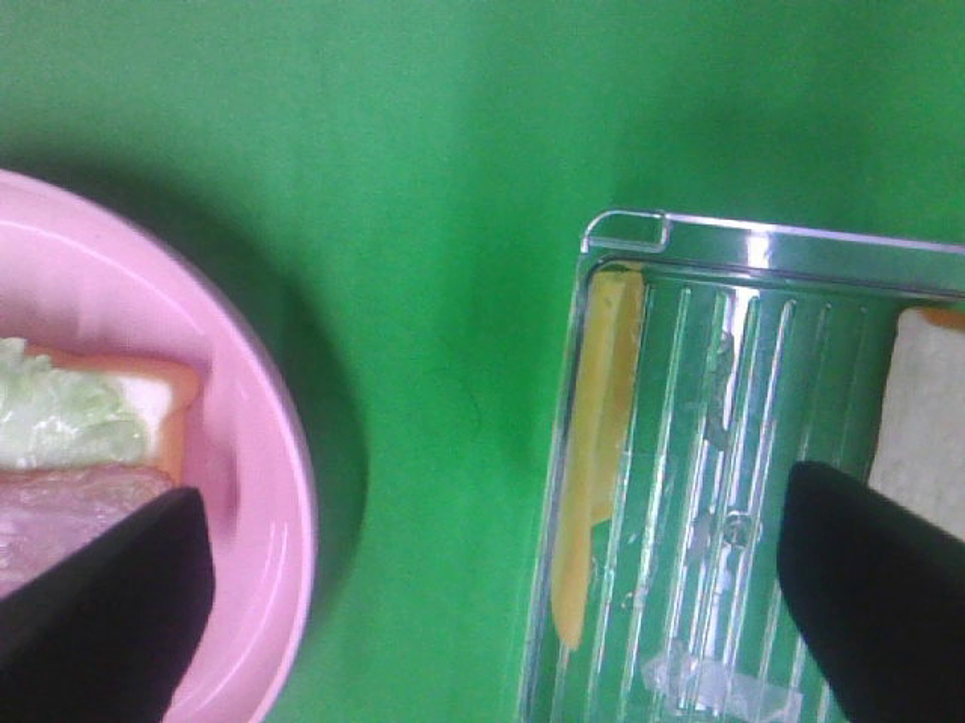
[request] Check the distance from my fingertips to the bread @ (923, 408). Tell me briefly.
[reply] The separation between the fingertips and the bread @ (923, 408) measures 157 mm.
